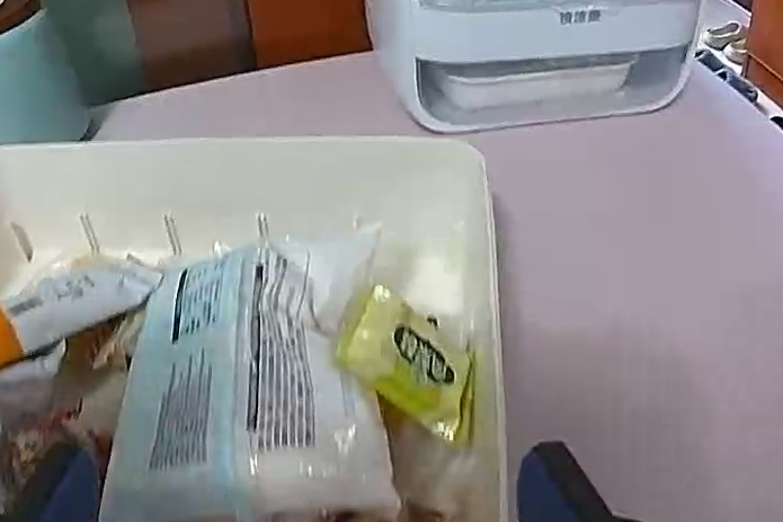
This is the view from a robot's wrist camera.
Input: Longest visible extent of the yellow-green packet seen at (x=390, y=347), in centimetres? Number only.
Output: 6.3
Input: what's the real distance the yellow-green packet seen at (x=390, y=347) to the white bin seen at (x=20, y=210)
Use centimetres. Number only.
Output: 28.0
